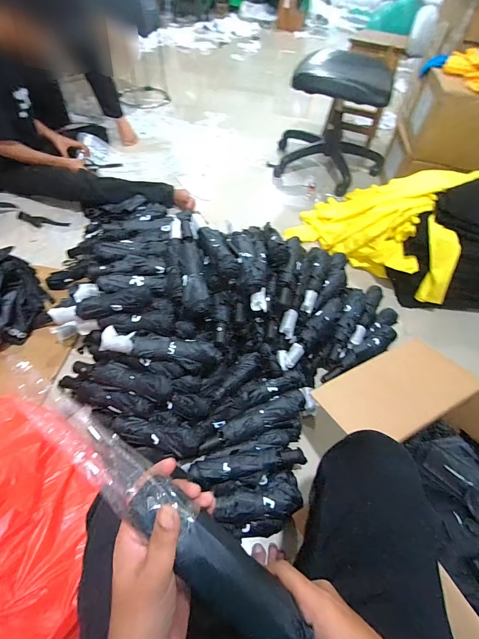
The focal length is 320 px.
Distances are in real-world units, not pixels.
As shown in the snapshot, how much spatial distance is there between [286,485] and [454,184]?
1.091 metres

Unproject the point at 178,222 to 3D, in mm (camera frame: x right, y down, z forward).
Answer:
(-179, -287, 933)

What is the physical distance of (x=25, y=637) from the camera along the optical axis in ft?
1.419

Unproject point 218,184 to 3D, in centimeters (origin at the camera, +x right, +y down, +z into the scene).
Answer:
(-10.8, -69.2, 161.6)

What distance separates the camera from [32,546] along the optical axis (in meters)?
0.496

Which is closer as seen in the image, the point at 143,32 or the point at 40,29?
the point at 40,29

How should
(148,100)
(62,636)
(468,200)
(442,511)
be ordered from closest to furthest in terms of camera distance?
(62,636), (442,511), (468,200), (148,100)

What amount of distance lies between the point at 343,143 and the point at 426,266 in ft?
3.953

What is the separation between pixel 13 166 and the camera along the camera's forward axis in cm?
137.7

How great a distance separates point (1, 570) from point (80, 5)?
199.3cm

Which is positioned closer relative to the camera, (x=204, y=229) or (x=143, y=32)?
(x=204, y=229)

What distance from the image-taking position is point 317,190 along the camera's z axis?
161.4 centimetres

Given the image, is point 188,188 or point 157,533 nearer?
point 157,533

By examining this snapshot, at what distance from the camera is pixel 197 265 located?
2.788ft

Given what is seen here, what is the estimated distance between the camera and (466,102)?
1.163 meters

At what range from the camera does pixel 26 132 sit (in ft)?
4.329

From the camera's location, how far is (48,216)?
4.496ft

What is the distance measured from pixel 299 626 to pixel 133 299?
0.683 m

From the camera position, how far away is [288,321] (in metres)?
0.938

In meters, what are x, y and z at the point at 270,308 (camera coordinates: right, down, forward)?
(0.088, -0.032, 0.904)

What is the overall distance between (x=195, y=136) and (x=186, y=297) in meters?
1.545

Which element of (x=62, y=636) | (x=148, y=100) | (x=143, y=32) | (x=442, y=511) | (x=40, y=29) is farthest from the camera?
(x=148, y=100)

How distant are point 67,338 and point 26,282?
8.42 inches
